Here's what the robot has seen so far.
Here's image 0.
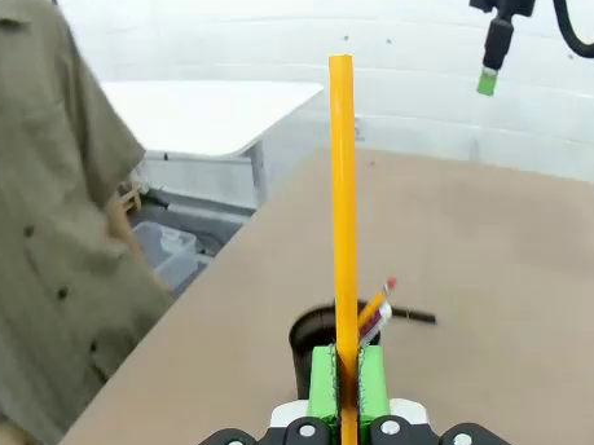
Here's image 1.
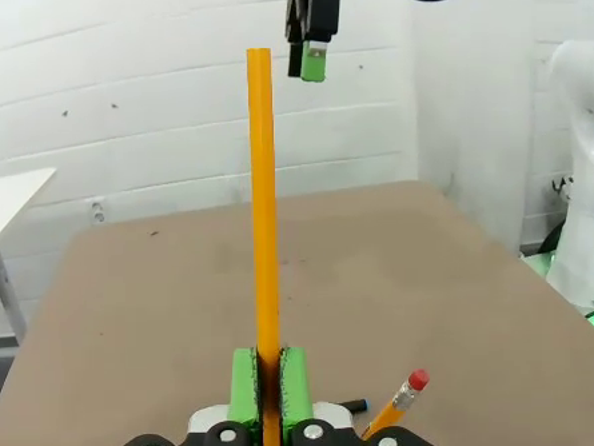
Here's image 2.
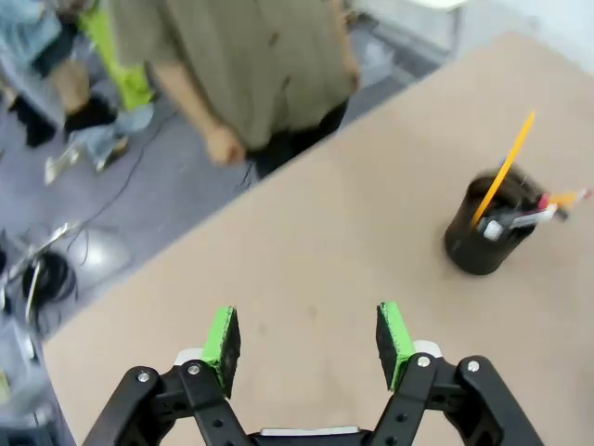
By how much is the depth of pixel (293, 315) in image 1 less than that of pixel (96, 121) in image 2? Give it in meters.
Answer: 1.22
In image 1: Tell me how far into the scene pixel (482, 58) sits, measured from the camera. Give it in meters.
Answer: 1.64
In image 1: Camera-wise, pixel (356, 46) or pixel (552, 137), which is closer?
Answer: pixel (356, 46)
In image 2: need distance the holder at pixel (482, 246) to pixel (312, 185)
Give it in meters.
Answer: 0.23
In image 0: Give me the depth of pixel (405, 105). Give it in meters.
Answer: 1.85
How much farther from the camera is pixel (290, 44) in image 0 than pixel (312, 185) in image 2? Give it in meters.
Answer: 1.50
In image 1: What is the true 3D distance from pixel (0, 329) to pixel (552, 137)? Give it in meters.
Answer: 2.47
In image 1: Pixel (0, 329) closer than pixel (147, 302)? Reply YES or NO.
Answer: NO
